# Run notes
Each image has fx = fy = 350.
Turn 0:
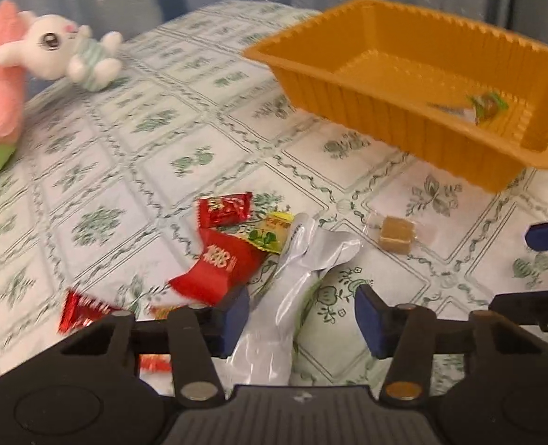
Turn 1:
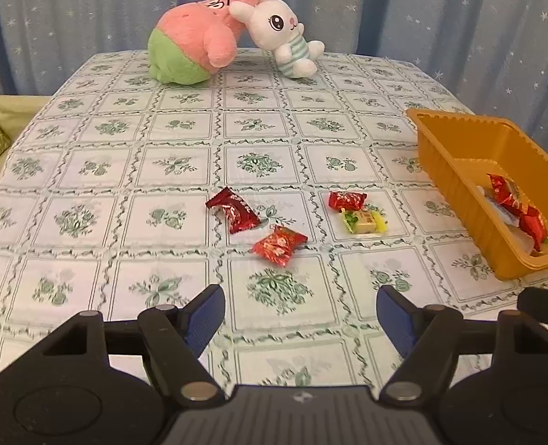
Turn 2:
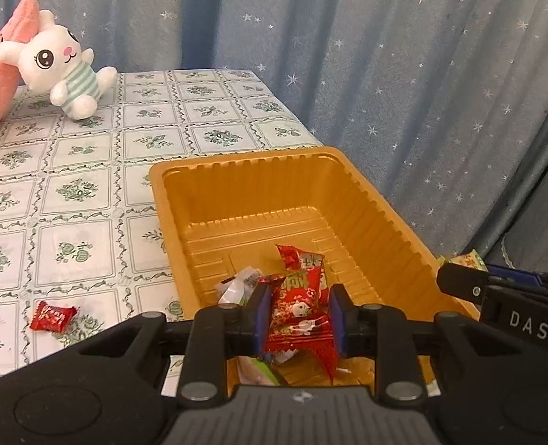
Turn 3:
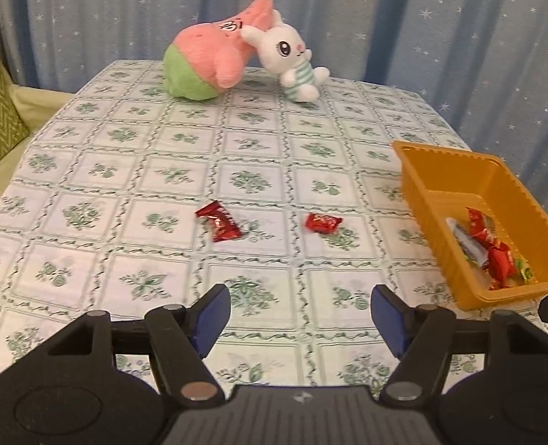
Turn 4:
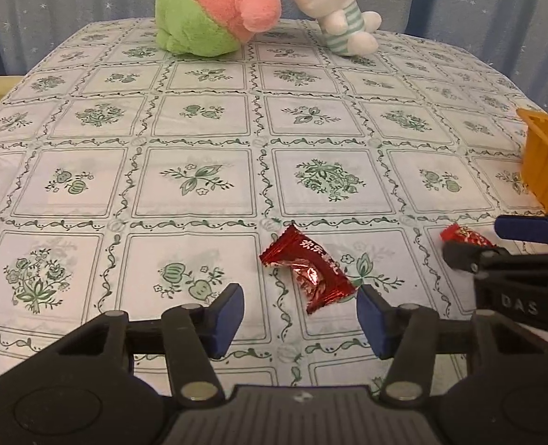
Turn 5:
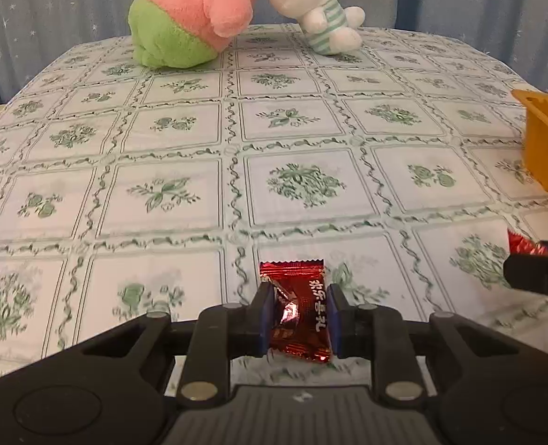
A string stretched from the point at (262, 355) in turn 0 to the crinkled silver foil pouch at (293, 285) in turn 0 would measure 42 mm.
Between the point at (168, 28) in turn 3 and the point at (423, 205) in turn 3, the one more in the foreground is the point at (423, 205) in turn 3.
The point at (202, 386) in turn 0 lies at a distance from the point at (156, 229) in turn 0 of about 207 mm.
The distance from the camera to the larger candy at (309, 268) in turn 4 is 188 mm.
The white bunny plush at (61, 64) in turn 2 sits 397 mm from the camera.
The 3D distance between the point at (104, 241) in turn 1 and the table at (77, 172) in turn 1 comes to 124 mm.
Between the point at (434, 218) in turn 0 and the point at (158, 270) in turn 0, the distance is 193 mm.
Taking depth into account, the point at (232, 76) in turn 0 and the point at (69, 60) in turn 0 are 236 mm apart.
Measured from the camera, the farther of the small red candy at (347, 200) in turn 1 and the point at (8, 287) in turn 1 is the small red candy at (347, 200) in turn 1.
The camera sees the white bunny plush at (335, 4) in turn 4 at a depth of 382 mm.
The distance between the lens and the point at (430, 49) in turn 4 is 558 mm.
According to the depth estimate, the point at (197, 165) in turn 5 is 254 mm from the camera.
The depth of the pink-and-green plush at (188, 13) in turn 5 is 316 mm.
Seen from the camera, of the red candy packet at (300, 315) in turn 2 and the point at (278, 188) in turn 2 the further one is the point at (278, 188) in turn 2.
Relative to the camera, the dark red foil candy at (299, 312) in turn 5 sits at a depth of 148 mm.
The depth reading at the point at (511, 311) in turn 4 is 134 mm.
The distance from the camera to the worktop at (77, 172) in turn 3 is 418 mm.
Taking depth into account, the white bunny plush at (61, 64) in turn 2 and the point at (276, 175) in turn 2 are 356 mm apart.
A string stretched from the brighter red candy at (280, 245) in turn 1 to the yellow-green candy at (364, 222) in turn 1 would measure 93 mm.
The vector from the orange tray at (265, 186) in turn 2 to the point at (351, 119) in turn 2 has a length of 592 mm.
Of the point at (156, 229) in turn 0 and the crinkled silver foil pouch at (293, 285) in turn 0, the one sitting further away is the point at (156, 229) in turn 0.
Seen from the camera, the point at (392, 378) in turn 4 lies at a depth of 64 mm.
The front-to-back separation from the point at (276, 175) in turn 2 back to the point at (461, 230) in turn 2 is 799 mm.
